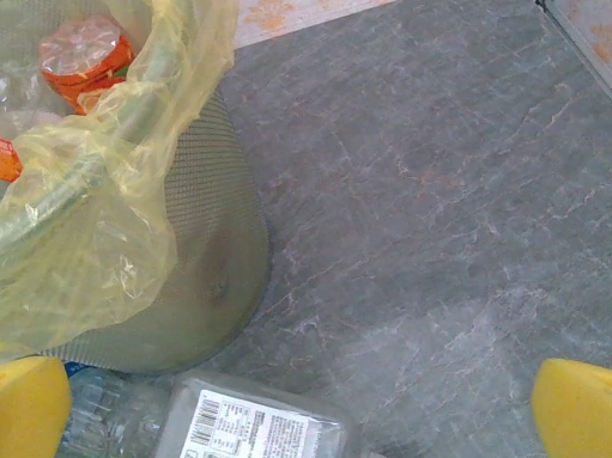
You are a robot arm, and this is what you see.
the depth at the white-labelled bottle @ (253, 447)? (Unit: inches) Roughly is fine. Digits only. 13
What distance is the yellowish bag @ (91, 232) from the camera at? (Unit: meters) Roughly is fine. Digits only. 0.18
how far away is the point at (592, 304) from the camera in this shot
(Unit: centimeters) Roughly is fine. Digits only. 39
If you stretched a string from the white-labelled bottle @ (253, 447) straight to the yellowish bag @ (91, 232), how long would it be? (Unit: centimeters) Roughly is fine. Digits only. 22
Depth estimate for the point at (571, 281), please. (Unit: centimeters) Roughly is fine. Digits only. 40
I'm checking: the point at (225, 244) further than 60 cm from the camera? no
